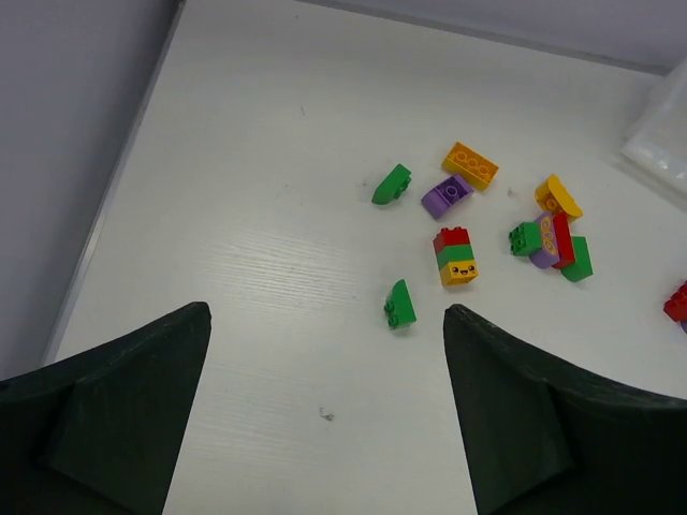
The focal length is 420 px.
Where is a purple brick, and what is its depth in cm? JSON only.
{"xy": [442, 197], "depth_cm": 49.9}
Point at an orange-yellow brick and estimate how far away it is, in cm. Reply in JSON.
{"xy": [478, 171], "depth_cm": 51.7}
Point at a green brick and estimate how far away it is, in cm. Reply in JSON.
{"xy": [526, 236], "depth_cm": 48.4}
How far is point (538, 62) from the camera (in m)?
0.611
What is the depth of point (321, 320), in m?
0.462
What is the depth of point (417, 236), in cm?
50.4
